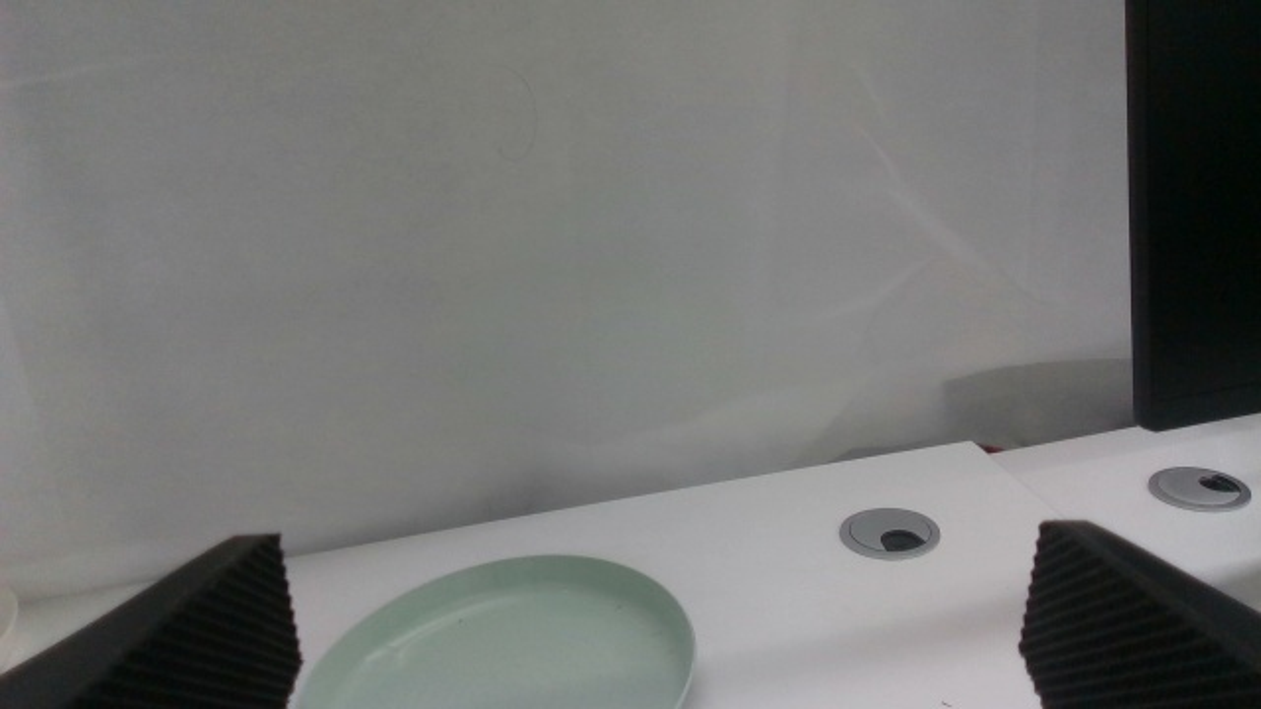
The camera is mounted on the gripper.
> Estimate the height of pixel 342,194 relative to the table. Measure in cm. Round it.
22
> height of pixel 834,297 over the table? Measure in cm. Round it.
12
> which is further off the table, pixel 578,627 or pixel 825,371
pixel 825,371
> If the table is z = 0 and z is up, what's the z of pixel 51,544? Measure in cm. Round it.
3
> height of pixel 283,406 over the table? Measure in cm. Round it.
10
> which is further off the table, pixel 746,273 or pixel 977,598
pixel 746,273
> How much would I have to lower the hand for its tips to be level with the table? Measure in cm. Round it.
20
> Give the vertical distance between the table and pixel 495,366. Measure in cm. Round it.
10
